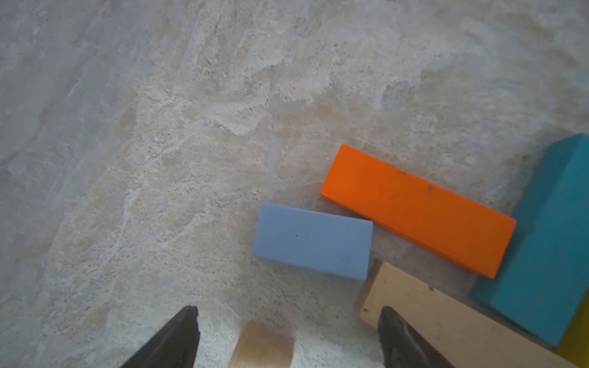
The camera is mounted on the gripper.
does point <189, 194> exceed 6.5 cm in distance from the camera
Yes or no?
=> yes
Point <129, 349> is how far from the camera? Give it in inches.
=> The camera is 5.0 in from point <129, 349>.
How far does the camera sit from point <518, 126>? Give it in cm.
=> Point <518, 126> sits about 12.9 cm away.
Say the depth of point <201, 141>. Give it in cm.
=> It's 14.8 cm away.
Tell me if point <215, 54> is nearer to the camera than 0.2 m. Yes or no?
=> yes
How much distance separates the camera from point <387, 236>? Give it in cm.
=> Its depth is about 12.6 cm.
